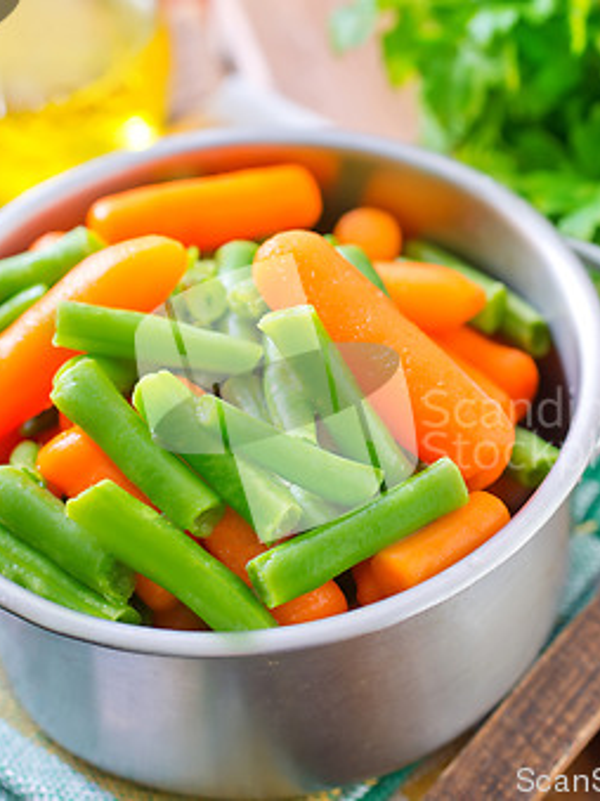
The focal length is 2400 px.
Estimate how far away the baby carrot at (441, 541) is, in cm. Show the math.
Edges: (356, 597), (504, 503)
Physical span ≈ 3.1 cm
Span in the image = √((504 - 356)² + (597 - 503)²) = 175 px
Distance = focal length × physical span / span in the image = 2400 × 3.1 / 175 = 42.5 cm
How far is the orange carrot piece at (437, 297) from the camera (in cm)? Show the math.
Edges: (376, 262), (466, 324)
Physical span ≈ 2.1 cm
Span in the image = √((466 - 376)² + (324 - 262)²) = 109 px
Distance = focal length × physical span / span in the image = 2400 × 2.1 / 109 = 46.2 cm
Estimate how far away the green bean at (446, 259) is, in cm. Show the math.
Edges: (411, 241), (499, 330)
Physical span ≈ 2.5 cm
Span in the image = √((499 - 411)² + (330 - 241)²) = 125 px
Distance = focal length × physical span / span in the image = 2400 × 2.5 / 125 = 48.0 cm
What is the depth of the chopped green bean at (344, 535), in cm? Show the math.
Edges: (253, 589), (463, 479)
Physical span ≈ 4.2 cm
Span in the image = √((463 - 253)² + (589 - 479)²) = 237 px
Distance = focal length × physical span / span in the image = 2400 × 4.2 / 237 = 42.5 cm
